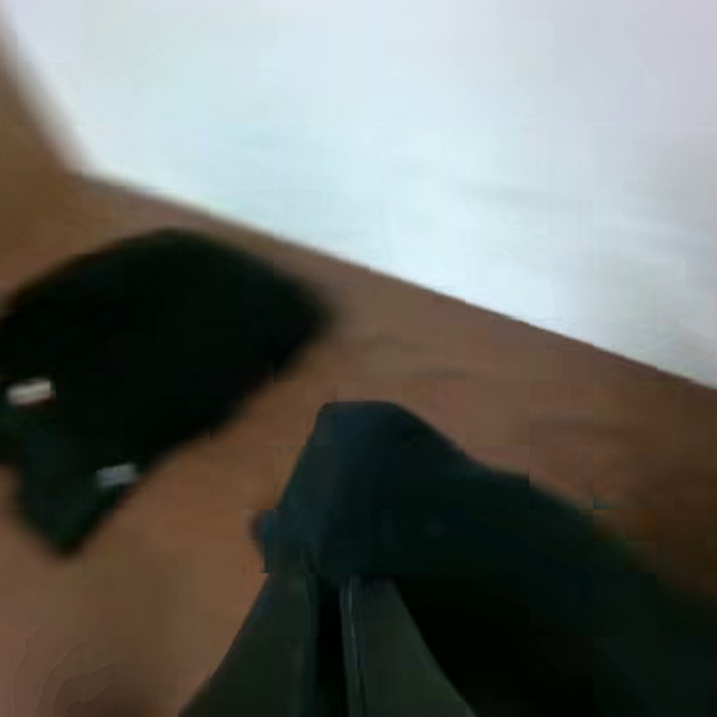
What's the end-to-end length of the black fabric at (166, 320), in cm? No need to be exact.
32 centimetres.
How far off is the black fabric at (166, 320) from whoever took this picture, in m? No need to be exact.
0.60 metres.
